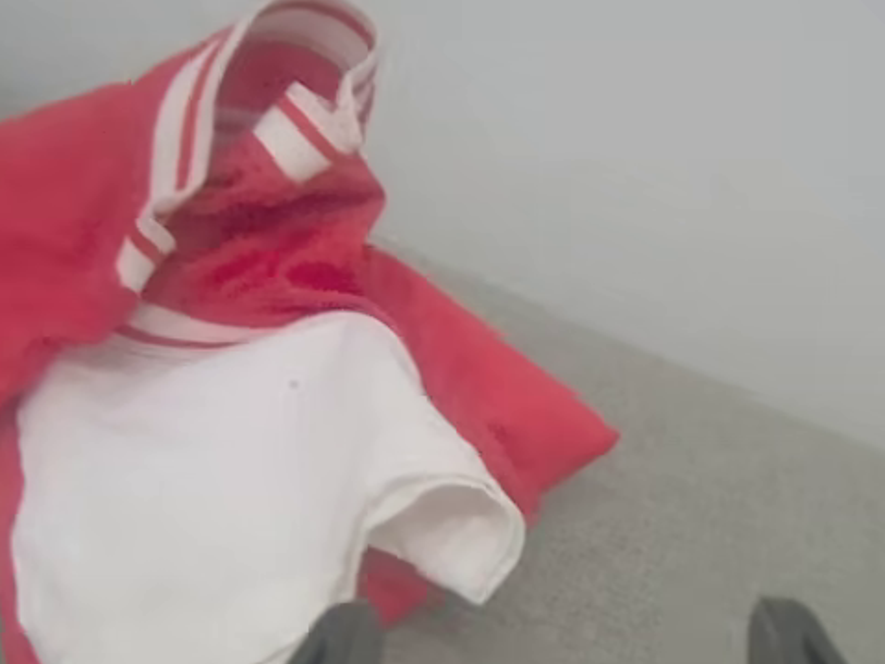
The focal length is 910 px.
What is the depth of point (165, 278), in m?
0.24
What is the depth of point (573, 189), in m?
0.53
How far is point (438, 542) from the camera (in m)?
0.18
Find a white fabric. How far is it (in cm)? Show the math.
Pixel: (237, 463)
Endpoints: (15, 579), (436, 414)
Apparent size = sqrt((436 - 15)^2 + (579 - 414)^2) = 452 px
Physical size ≈ 9.7 cm
Depth = focal length * physical size / apparent size = 910 * 9.7 / 452 = 19.5 cm
